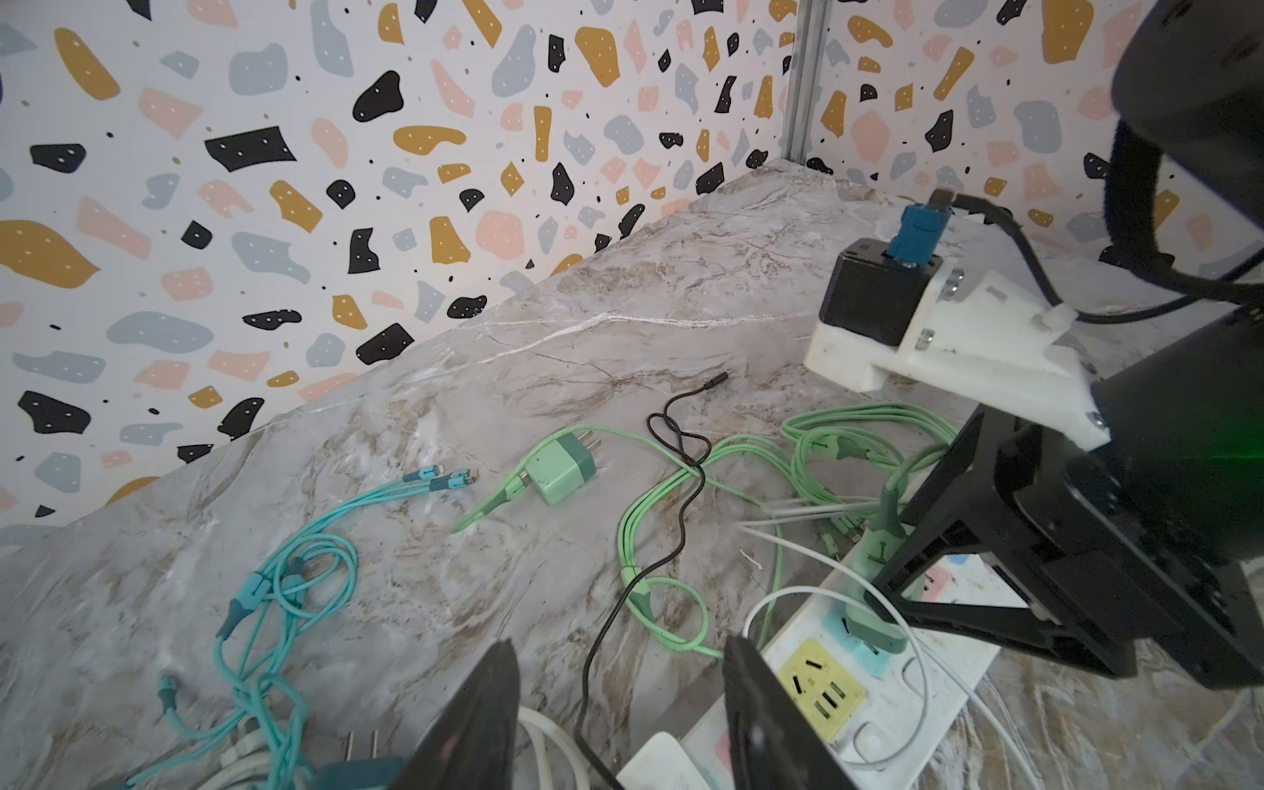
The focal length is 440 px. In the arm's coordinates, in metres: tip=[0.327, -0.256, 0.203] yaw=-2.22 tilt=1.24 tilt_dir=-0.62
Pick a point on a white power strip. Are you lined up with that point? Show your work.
White power strip: pixel (908, 691)
Going straight down, the gripper lands at: (656, 767)
Offset right in the picture ≈ 0.127 m
Offset up in the picture ≈ 0.028 m
Picture right, in the arm's axes = (cos(yaw), sin(yaw)) = (cos(-2.22), sin(-2.22)) = (-0.605, -0.797)
Picture up, in the arm's axes = (-sin(yaw), cos(yaw)) = (0.797, -0.605)
Move = offset right · picture right + offset up · picture up = 0.127 · (-0.605, -0.797) + 0.028 · (0.797, -0.605) = (-0.055, -0.118) m
Goal = tip + move = (0.327, -0.256) + (-0.055, -0.118) = (0.272, -0.374) m
Distance to move = √((-0.055)² + (-0.118)²) = 0.130 m
Lined up (within 0.02 m)? 0.130 ≥ 0.02, so no
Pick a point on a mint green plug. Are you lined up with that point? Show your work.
Mint green plug: pixel (875, 634)
Going straight down, the gripper lands at: (656, 767)
Offset right in the picture ≈ 0.110 m
Offset up in the picture ≈ 0.046 m
Picture right, in the arm's axes = (cos(yaw), sin(yaw)) = (cos(-2.22), sin(-2.22)) = (-0.605, -0.797)
Picture up, in the arm's axes = (-sin(yaw), cos(yaw)) = (0.797, -0.605)
Move = offset right · picture right + offset up · picture up = 0.110 · (-0.605, -0.797) + 0.046 · (0.797, -0.605) = (-0.030, -0.116) m
Goal = tip + move = (0.327, -0.256) + (-0.030, -0.116) = (0.297, -0.372) m
Distance to move = √((-0.030)² + (-0.116)²) = 0.120 m
Lined up (within 0.02 m)? 0.120 ≥ 0.02, so no
